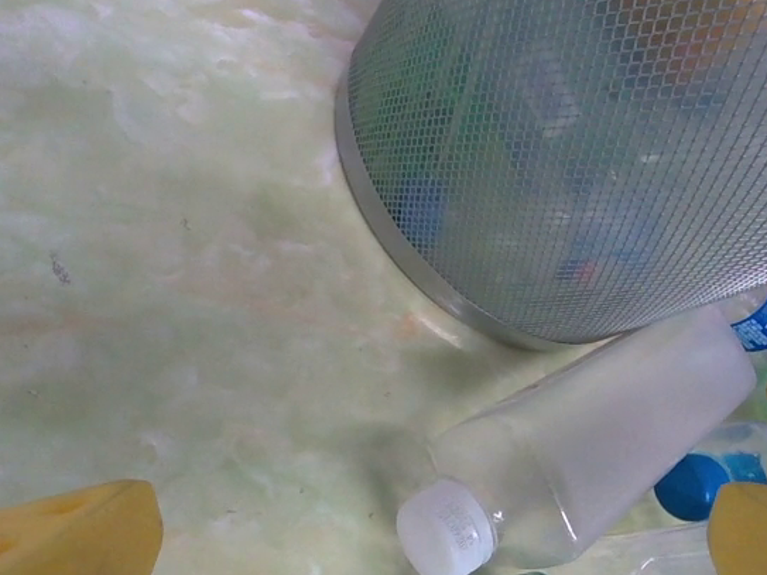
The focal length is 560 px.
### To approach the white-labelled bottle at <537, 473> from the side facing the blue cap at <685, 493>, do I come in from the right or left, in the camera view?
right

### Approaching the blue cap at <685, 493> to sweep it over to the white-labelled bottle at <537, 473>: come at it from the right or left, in camera terms?
right

